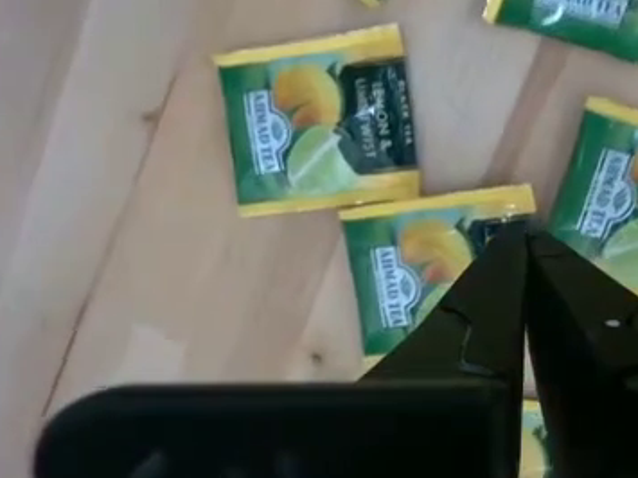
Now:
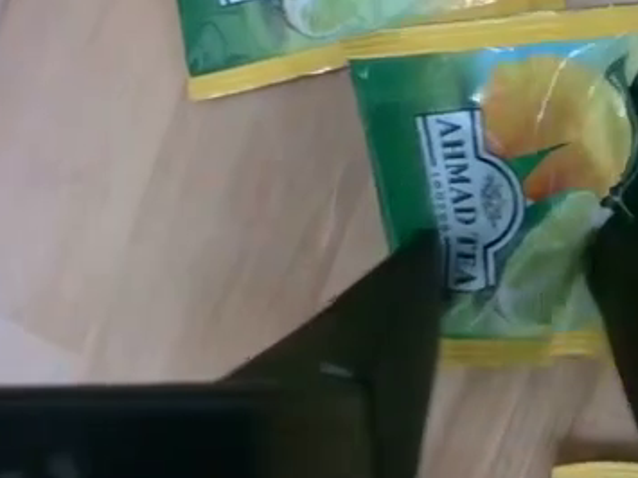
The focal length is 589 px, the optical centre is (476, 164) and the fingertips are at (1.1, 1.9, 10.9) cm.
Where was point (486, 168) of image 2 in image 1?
[402, 271]
